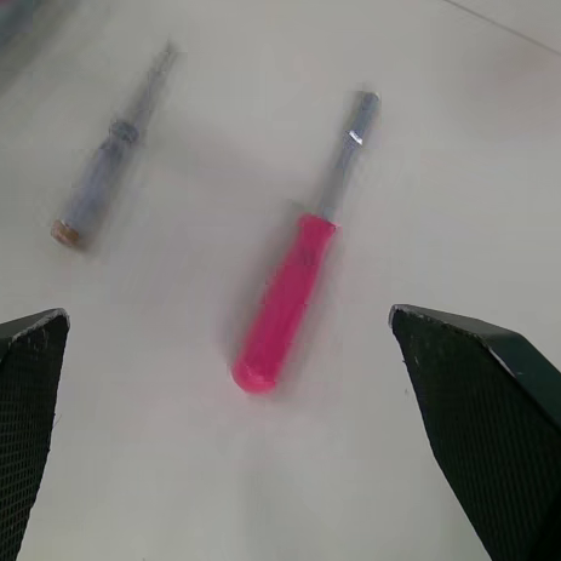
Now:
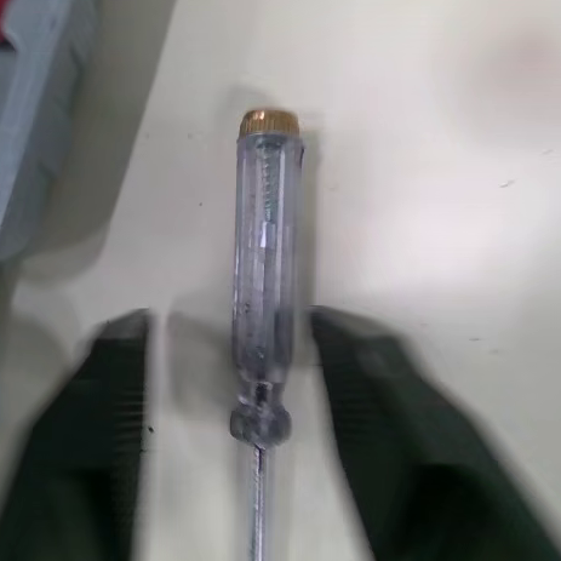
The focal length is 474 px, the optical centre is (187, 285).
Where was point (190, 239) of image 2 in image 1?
[37, 134]
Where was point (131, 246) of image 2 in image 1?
[10, 129]
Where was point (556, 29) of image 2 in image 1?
[203, 102]
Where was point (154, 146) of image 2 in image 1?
[36, 94]
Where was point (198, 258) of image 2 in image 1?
[37, 142]
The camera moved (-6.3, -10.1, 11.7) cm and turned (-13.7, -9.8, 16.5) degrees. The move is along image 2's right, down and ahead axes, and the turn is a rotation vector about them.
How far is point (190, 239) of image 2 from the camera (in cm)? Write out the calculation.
Same point in image 1: (37, 134)
Lens distortion: small
Without the rotation = (37, 134) rotated by (13.7, 9.8, -16.5) degrees = (57, 51)
Shift in y = 51 - 239 = -188 px
Pixels from centre = 51 - 285 = -234 px
Depth = (focal length * move down - pixels from centre * move ahead) / shift = (474 * (-10.1) - (-234) * 11.7) / (-188) = (-4787.4 - (-2737.8)) / (-188) = -2049.6 / (-188) = 10.9 cm
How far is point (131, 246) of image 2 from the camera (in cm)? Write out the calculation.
Same point in image 1: (10, 129)
Lens distortion: small
Without the rotation = (10, 129) rotated by (13.7, 9.8, -16.5) degrees = (30, 56)
Shift in y = 56 - 246 = -190 px
Pixels from centre = 56 - 285 = -229 px
Depth = (focal length * move down - pixels from centre * move ahead) / shift = (474 * (-10.1) - (-229) * 11.7) / (-190) = (-4787.4 - (-2679.3)) / (-190) = -2108.1 / (-190) = 11.1 cm
